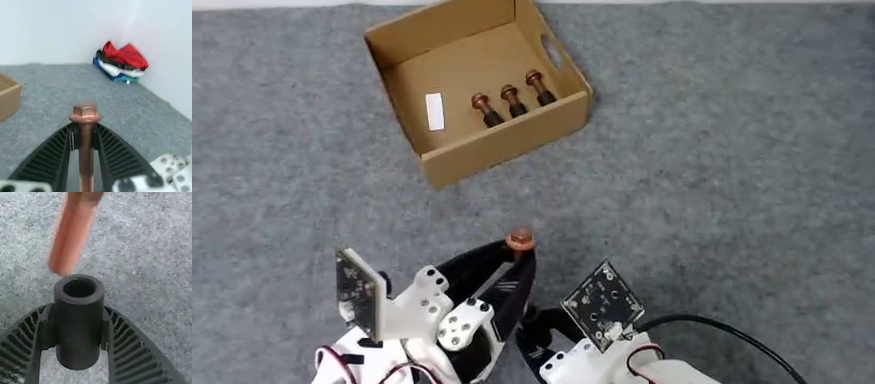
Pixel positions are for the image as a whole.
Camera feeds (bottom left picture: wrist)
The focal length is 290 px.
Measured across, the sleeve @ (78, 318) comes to 1.9 centimeters.
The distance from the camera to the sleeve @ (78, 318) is 10.8 centimeters.
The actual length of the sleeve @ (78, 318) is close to 4.0 centimeters.
